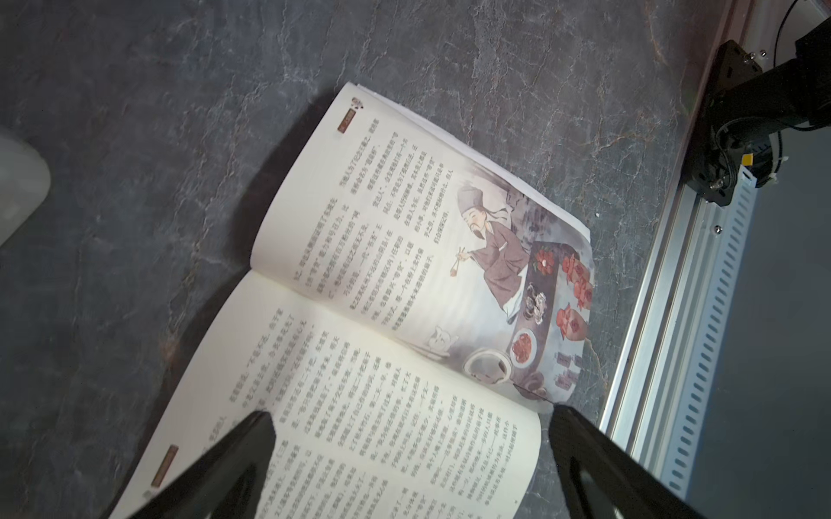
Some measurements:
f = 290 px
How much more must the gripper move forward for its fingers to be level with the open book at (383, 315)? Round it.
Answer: 11 centimetres from the fingertips.
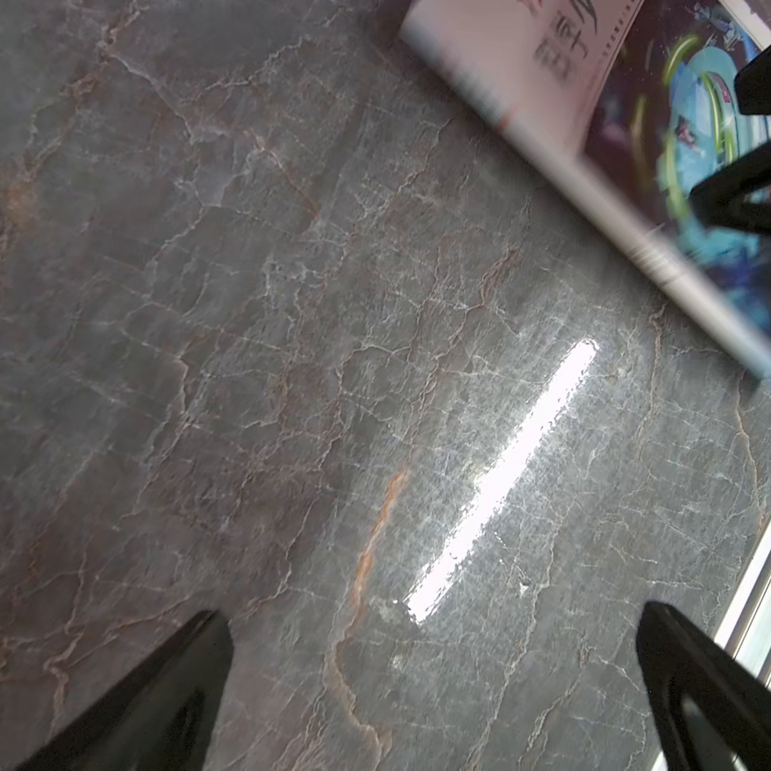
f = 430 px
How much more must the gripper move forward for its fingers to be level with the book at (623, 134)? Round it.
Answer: 19 centimetres from the fingertips.
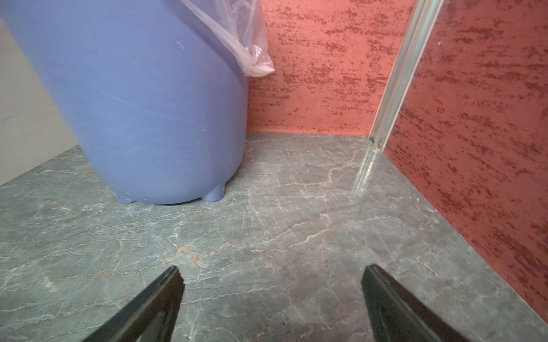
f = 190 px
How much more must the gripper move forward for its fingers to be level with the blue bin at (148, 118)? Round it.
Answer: 11 centimetres from the fingertips.
